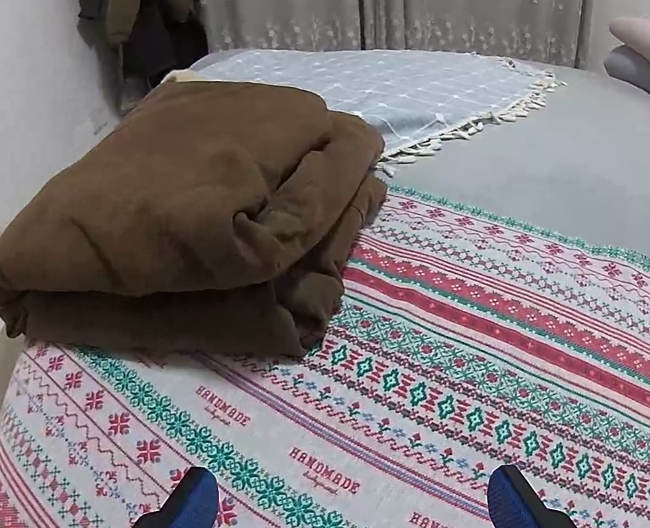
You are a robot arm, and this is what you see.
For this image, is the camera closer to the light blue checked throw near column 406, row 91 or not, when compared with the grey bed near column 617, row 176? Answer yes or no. No.
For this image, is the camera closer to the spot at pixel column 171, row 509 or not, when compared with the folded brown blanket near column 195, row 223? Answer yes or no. Yes.
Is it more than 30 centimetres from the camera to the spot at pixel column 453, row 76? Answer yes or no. Yes.
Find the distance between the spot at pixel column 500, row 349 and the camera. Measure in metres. 0.23
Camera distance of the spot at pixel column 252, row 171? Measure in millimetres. 239
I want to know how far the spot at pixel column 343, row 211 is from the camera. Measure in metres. 0.28
